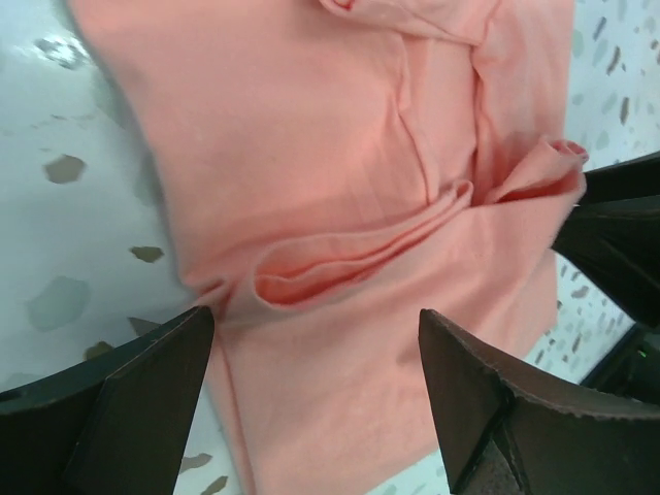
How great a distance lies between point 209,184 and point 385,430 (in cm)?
15.3

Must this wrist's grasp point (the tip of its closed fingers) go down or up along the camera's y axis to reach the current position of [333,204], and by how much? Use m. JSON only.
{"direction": "up", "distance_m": 0.044}

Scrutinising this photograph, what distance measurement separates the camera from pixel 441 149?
0.196 metres

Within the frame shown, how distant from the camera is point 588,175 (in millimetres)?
223

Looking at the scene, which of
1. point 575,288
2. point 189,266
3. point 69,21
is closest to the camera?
point 69,21

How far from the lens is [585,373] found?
1.373 ft

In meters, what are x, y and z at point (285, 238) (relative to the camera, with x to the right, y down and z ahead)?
(-0.020, -0.005, 0.160)

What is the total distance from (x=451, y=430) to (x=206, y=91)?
0.416 ft

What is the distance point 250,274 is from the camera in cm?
14.9

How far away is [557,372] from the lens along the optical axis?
376mm

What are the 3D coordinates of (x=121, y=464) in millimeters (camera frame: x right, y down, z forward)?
(-46, 45, 84)

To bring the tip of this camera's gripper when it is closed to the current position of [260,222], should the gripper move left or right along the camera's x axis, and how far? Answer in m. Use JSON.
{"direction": "left", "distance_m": 0.021}

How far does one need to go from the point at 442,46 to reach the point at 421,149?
47 mm

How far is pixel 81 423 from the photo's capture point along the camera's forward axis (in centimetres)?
7.1

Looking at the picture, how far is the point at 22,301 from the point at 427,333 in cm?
12.8

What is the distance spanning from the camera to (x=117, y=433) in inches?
3.25

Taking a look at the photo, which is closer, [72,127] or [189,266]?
[72,127]

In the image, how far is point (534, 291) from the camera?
0.271 meters

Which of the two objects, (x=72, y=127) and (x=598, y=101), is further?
(x=598, y=101)

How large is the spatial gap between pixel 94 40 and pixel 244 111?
0.153 ft

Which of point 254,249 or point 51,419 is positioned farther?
point 254,249

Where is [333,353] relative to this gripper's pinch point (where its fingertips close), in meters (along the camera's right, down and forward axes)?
(0.007, 0.022, 0.034)

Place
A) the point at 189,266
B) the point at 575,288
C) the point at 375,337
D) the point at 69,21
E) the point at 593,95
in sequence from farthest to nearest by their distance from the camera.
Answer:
the point at 575,288
the point at 593,95
the point at 375,337
the point at 189,266
the point at 69,21

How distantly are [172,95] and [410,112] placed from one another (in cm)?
10.0

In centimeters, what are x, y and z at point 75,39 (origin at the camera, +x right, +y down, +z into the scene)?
(-7.3, -5.9, 11.1)

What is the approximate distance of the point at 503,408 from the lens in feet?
0.253

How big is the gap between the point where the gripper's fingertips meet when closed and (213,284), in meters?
0.040
